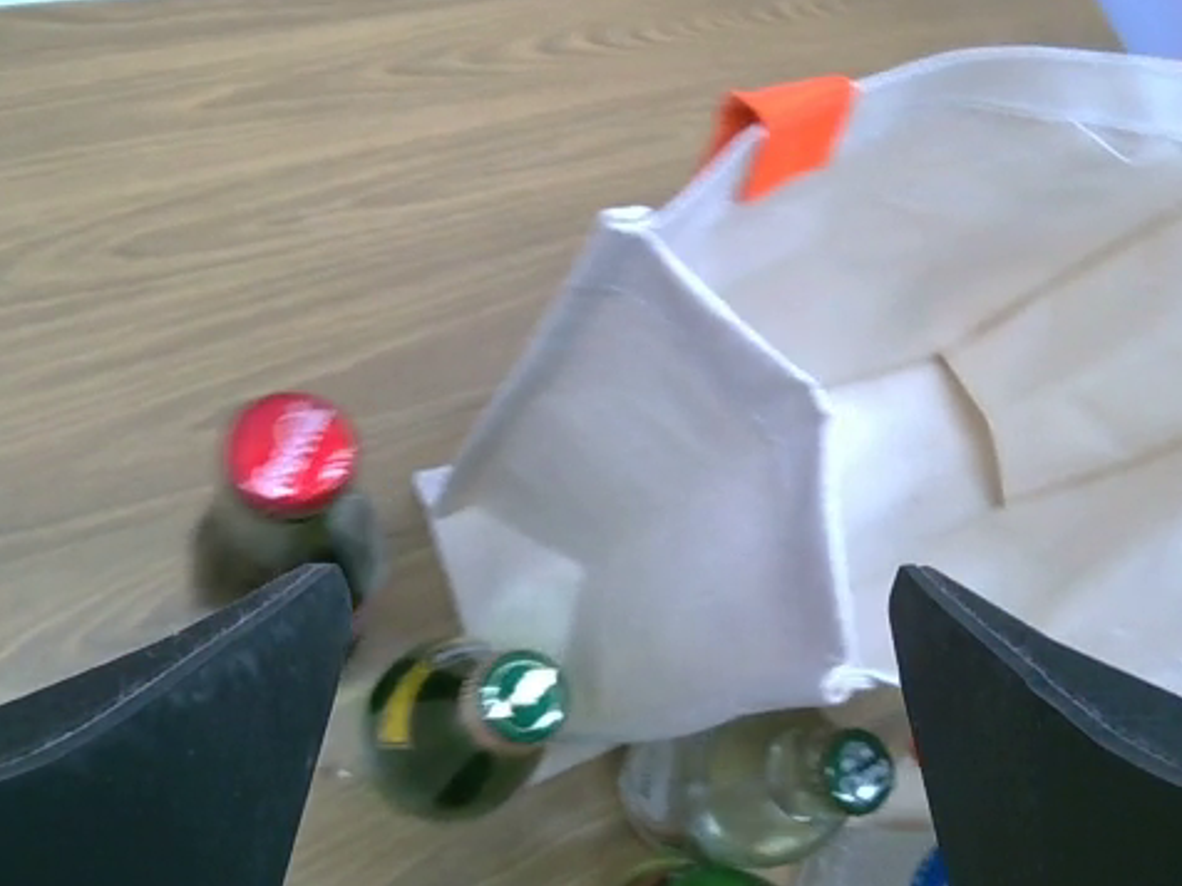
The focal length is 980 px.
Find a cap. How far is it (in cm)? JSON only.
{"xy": [289, 443], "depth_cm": 20.5}
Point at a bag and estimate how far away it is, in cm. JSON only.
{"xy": [1006, 318], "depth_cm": 52.0}
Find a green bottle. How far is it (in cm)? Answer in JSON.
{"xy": [465, 711], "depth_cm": 26.1}
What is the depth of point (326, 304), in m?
0.475
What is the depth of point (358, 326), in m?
0.477
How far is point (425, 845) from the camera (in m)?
0.414
